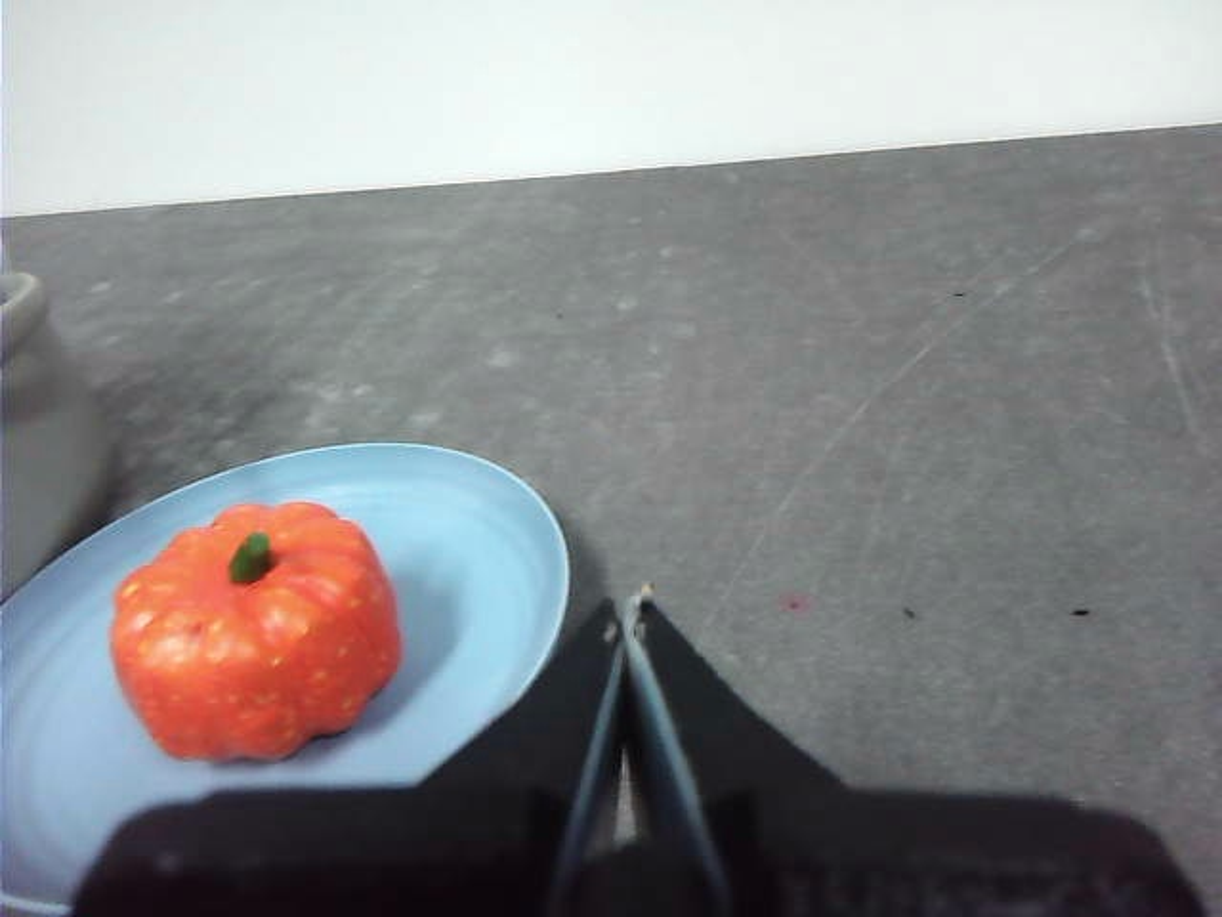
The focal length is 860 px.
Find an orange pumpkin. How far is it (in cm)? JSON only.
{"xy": [256, 635], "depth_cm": 23.7}
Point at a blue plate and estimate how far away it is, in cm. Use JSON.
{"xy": [468, 543], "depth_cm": 33.5}
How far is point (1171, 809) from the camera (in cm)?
22.2
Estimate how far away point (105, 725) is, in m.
0.282
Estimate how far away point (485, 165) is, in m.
0.767
